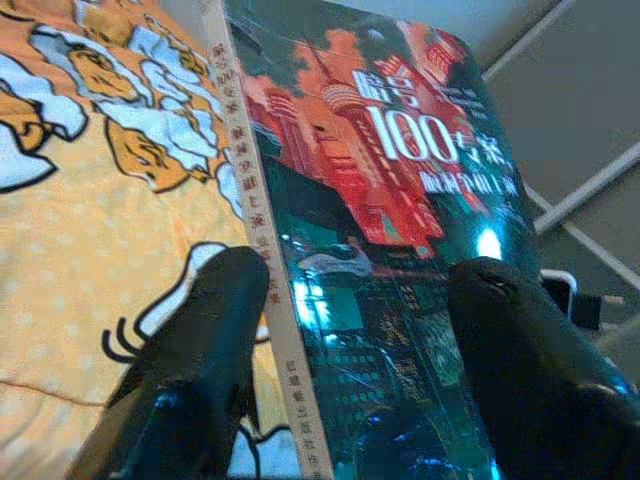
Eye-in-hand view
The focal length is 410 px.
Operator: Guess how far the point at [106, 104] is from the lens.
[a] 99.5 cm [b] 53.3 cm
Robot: b
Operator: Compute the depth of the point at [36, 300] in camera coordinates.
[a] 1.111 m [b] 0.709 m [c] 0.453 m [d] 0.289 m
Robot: d
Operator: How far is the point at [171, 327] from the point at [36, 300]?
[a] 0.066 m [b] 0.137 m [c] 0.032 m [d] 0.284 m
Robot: d
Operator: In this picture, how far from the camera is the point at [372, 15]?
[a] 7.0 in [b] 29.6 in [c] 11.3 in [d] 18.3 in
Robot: a
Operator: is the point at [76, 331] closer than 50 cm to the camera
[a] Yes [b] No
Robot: a
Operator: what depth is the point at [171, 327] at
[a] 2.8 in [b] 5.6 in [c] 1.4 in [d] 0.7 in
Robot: a
